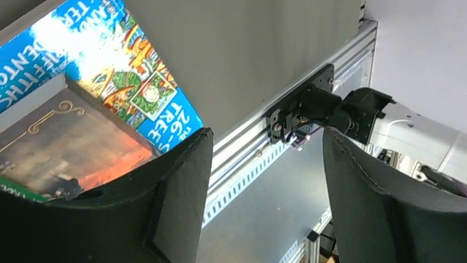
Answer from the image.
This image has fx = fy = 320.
**Question:** Does aligning the hand with the blue book located at (84, 35) involve moving right?
**Answer:** nope

**Question:** How far is it, along the gripper's heading, from the fingertips to the blue book located at (84, 35) (metres)?
**Answer:** 0.106 m

